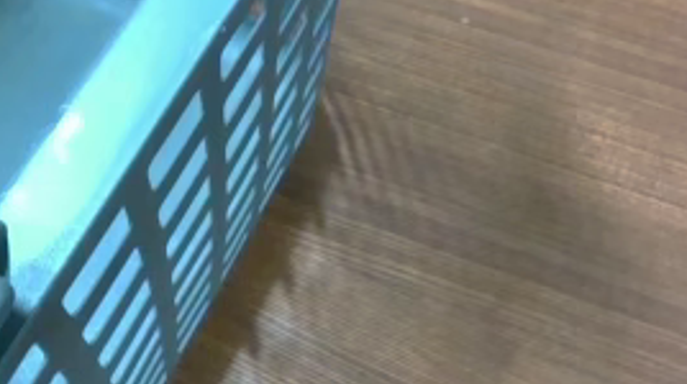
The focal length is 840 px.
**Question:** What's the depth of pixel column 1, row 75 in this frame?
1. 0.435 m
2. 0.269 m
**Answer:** 1. 0.435 m

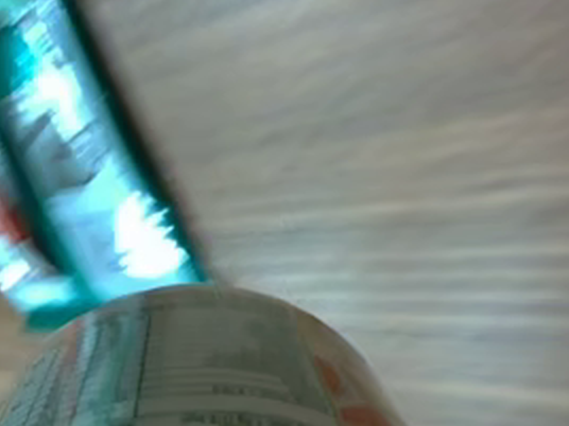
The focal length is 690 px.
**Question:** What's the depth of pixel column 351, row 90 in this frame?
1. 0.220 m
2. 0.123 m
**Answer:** 1. 0.220 m

